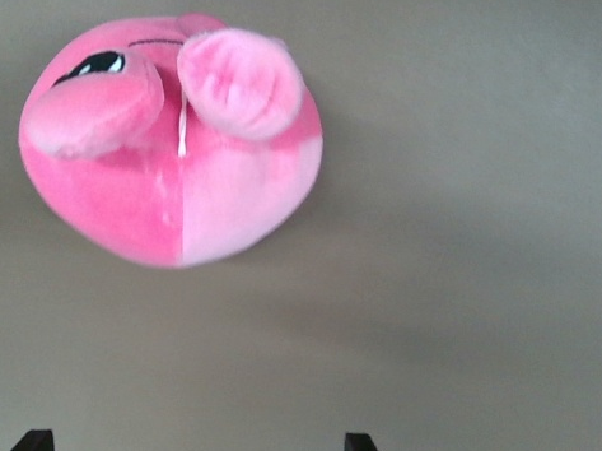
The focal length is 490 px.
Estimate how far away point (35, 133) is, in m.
0.194
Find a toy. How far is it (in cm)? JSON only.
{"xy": [171, 130], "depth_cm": 23.1}
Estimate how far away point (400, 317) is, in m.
0.436
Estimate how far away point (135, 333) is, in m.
0.443
